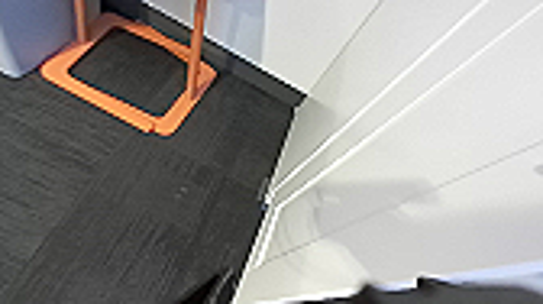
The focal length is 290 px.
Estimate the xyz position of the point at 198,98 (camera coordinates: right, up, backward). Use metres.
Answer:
(-0.278, 0.248, -1.168)

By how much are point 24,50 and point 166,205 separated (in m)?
0.638

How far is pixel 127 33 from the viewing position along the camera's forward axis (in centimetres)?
115.4

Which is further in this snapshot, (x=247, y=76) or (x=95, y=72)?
(x=247, y=76)

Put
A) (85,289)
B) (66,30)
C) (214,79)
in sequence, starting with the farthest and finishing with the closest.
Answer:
(214,79)
(66,30)
(85,289)

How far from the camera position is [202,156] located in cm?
105.8

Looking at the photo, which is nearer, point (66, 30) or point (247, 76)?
point (66, 30)

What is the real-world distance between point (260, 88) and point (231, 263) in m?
0.777

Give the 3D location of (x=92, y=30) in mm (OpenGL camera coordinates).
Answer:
(-667, 492, -1094)

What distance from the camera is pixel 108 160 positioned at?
91.7 centimetres

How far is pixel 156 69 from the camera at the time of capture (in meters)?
1.140

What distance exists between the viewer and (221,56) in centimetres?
125.9

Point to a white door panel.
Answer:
[421,147]

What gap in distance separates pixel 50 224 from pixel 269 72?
0.978 m

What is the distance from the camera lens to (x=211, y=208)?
987 mm

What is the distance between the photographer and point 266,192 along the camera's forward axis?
109.3cm

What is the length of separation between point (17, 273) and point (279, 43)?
1.119 m

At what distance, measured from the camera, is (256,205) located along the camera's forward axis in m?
1.063
